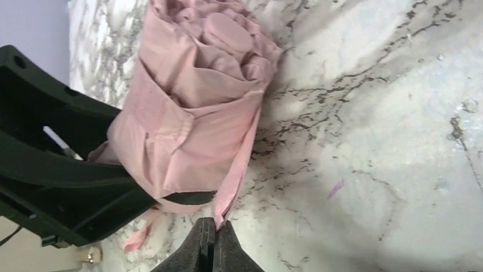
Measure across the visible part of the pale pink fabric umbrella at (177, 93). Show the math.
Physical size ≈ 6.3 cm
Edges: (133, 77), (257, 122)
Apparent size = √((257 - 133)² + (122 - 77)²) = 132 px
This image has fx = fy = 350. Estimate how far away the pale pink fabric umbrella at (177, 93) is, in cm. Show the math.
Depth = focal length × physical size / apparent size = 350 × 6.3 / 132 = 16.7 cm
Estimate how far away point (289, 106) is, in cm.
16.6
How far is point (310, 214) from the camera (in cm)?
15.5
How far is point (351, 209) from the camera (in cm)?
13.7
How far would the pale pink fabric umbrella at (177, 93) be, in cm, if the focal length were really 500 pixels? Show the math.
Depth = focal length × physical size / apparent size = 500 × 6.3 / 132 = 23.9 cm
